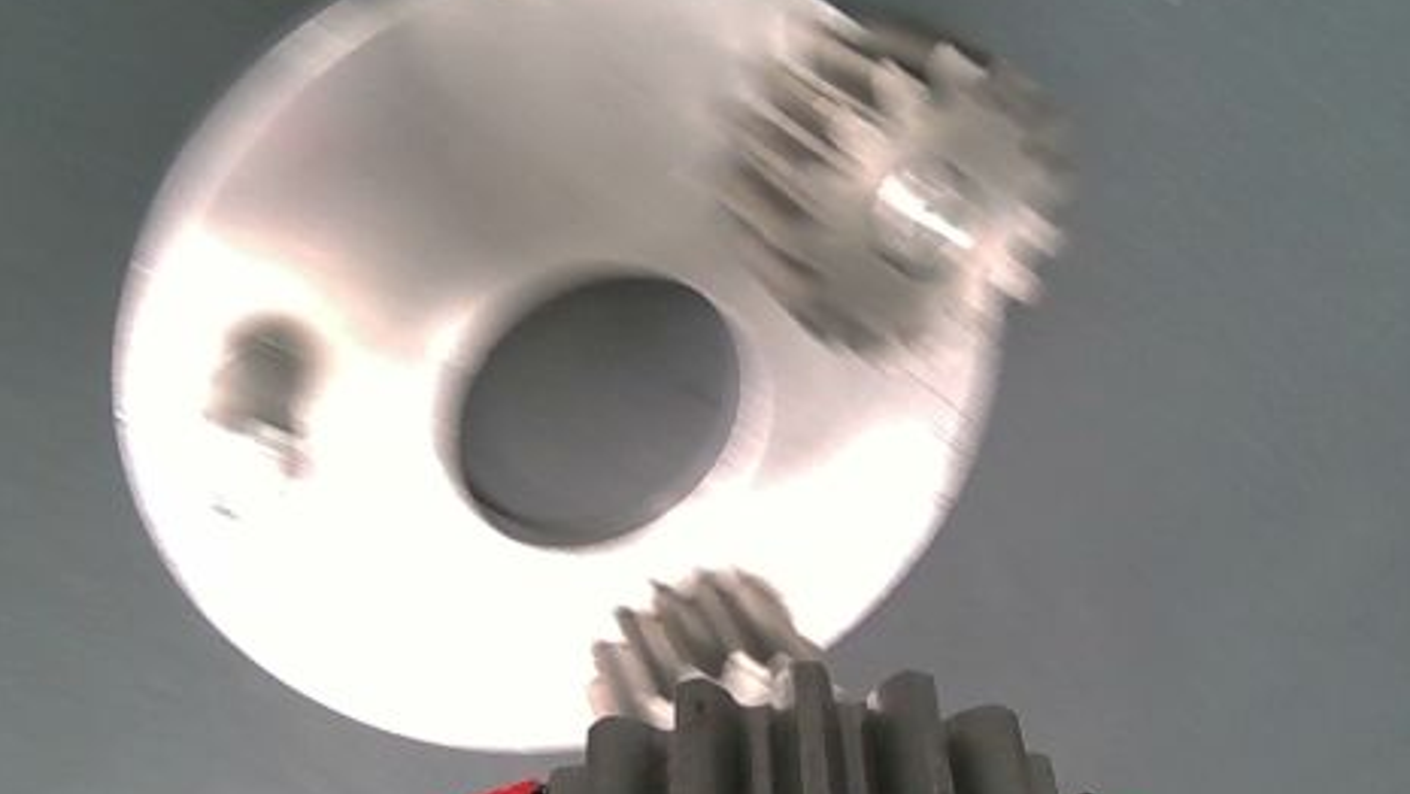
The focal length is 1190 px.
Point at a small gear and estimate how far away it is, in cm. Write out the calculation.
Position in the image: (893, 192)
Edge pixels: (862, 349), (930, 38)
Apparent size = √((930 - 862)² + (349 - 38)²) = 318 px
Physical size ≈ 4.1 cm
Depth = focal length · physical size / apparent size = 1190 · 4.1 / 318 = 15.3 cm
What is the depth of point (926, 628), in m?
0.255
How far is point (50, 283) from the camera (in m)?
0.156
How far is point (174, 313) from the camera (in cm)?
15.9
